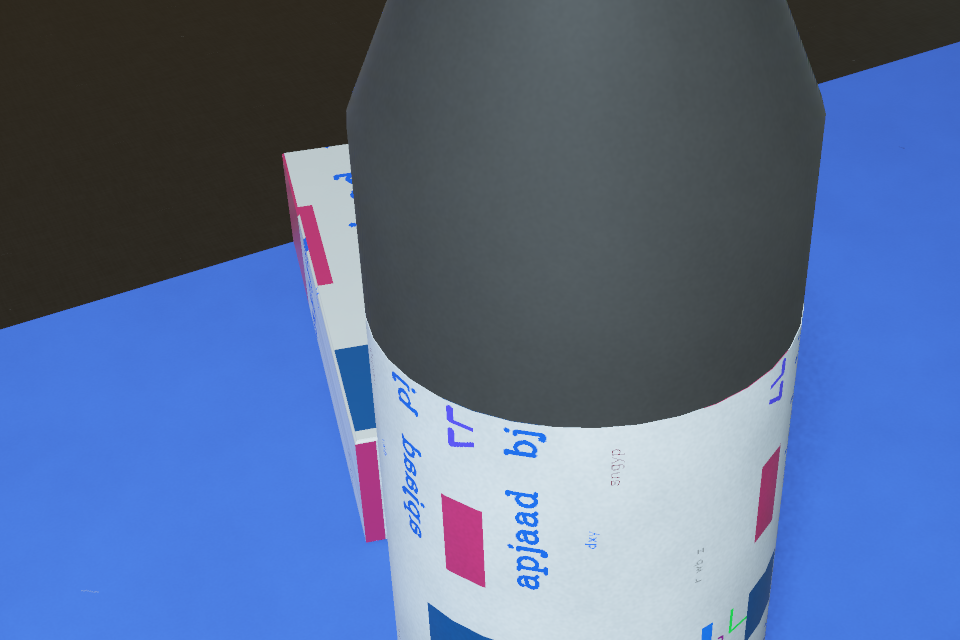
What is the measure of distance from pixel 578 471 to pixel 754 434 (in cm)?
3.2

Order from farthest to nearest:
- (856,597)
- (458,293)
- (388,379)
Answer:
(856,597)
(388,379)
(458,293)

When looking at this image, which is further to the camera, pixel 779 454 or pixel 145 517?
pixel 145 517

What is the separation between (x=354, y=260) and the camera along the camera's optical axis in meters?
0.464

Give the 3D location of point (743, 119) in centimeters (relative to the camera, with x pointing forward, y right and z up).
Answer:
(20.2, 3.7, 2.8)

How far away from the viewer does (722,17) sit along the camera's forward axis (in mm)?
199

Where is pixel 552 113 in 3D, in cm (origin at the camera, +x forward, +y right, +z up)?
(19.6, 1.0, 2.8)

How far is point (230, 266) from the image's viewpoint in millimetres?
535

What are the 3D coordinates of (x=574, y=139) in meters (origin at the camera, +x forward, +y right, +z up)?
(0.197, 0.013, 0.025)

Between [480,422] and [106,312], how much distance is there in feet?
1.043

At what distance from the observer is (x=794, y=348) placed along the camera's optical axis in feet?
0.783

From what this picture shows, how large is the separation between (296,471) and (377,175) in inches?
9.43

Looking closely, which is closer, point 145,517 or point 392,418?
point 392,418

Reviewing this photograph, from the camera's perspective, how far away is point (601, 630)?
0.247 meters

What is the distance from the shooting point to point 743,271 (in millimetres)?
212

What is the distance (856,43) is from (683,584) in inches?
82.93

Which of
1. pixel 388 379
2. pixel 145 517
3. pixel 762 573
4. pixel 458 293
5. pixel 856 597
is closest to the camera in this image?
pixel 458 293

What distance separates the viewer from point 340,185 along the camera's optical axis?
0.504m

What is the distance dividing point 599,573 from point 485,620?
0.026 metres

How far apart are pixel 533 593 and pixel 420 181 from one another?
77 millimetres

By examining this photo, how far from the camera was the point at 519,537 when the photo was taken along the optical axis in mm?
236

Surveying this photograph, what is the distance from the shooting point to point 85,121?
2.103 meters
